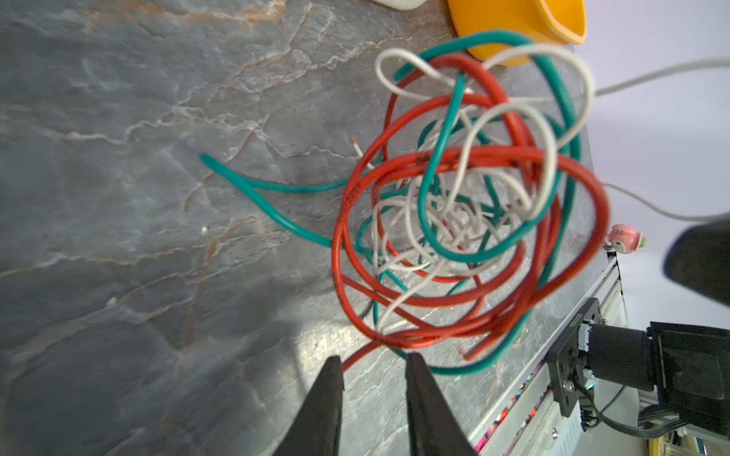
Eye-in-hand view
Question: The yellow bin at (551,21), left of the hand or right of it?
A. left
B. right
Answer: B. right

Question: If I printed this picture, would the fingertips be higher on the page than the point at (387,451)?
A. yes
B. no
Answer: A. yes

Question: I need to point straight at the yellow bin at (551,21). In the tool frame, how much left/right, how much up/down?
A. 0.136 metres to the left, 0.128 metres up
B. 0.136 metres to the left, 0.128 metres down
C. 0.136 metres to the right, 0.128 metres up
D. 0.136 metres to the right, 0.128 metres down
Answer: C. 0.136 metres to the right, 0.128 metres up

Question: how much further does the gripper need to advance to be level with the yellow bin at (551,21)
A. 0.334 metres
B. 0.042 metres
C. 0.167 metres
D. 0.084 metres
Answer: C. 0.167 metres

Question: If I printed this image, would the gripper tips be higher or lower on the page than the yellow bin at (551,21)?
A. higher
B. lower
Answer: B. lower

